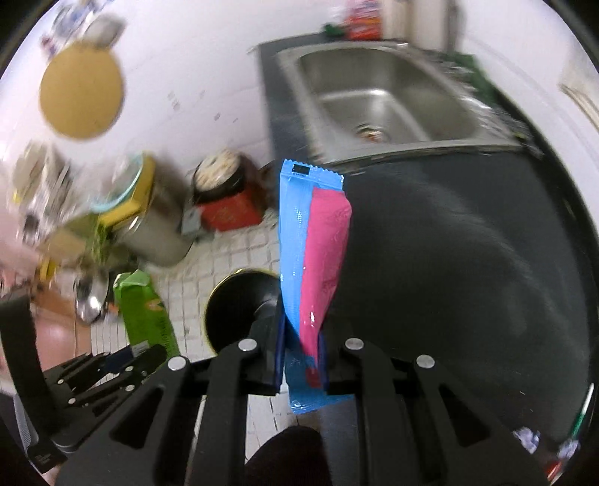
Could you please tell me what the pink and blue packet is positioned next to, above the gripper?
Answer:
The pink and blue packet is next to the black counter.
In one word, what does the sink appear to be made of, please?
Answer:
Metal
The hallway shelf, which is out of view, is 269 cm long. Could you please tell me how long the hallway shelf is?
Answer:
The hallway shelf is 269 cm long.
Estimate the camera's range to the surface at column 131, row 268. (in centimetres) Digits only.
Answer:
112.1
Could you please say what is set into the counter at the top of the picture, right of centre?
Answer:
A sink
